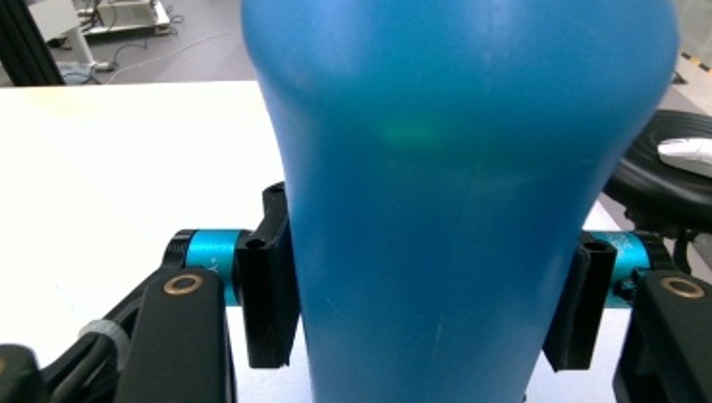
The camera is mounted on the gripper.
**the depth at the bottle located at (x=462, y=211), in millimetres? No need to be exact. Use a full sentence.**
The estimated depth of the bottle located at (x=462, y=211) from the camera is 57 mm.

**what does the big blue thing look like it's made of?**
smooth plastic

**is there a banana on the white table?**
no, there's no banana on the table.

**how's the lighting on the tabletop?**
it's very bright, and the white surface looks washed out on the left.

